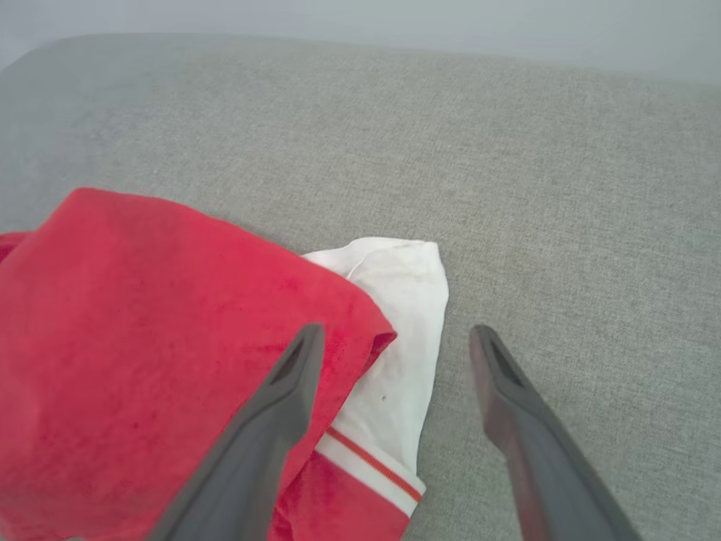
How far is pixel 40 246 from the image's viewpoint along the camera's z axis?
15.7cm

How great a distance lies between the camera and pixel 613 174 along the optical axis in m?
0.216

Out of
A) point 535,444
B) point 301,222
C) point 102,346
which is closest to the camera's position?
point 535,444

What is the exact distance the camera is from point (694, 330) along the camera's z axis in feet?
0.535

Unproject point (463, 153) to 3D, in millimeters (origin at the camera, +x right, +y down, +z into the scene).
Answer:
(69, -77, 245)

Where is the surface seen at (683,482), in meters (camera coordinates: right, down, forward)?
(0.139, 0.091, 0.137)

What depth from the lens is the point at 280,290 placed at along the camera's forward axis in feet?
0.593

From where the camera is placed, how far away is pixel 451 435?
0.547 feet

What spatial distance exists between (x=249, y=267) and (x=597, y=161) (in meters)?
0.215

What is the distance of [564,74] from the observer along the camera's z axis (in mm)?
279

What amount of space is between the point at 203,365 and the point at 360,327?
0.225 ft

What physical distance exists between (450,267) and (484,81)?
0.172m

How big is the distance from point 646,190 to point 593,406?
135mm

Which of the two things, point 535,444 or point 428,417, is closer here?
point 535,444

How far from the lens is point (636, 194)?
0.205 m

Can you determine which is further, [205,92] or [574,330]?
[205,92]

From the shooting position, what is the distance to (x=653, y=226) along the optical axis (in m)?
0.193

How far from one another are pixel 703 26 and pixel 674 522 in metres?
0.489

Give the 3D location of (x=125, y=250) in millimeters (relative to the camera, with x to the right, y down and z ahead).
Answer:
(-99, -8, 165)

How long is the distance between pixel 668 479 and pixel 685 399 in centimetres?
3.7

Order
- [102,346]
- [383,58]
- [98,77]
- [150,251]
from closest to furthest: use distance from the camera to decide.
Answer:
[102,346], [150,251], [383,58], [98,77]

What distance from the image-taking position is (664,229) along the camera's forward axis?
0.627 feet
